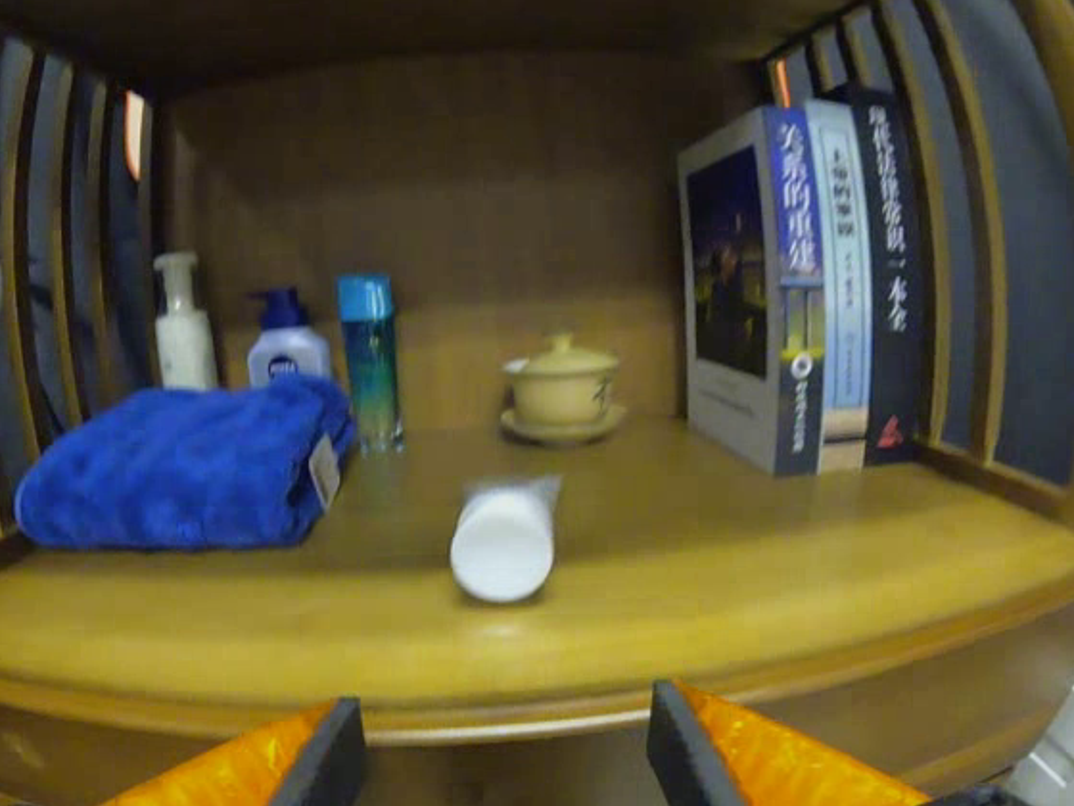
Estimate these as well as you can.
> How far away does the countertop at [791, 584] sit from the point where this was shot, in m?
0.24
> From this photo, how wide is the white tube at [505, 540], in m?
0.04
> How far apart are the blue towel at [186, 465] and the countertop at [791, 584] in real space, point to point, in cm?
30
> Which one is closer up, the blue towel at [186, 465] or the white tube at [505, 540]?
white tube
